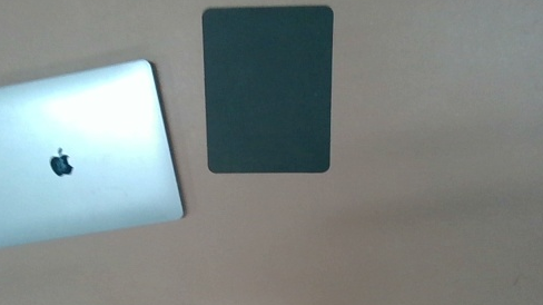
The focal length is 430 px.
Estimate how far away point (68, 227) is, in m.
0.608
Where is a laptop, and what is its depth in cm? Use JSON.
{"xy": [58, 157], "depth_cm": 58.1}
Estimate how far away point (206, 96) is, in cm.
56.3
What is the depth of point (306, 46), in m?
0.543
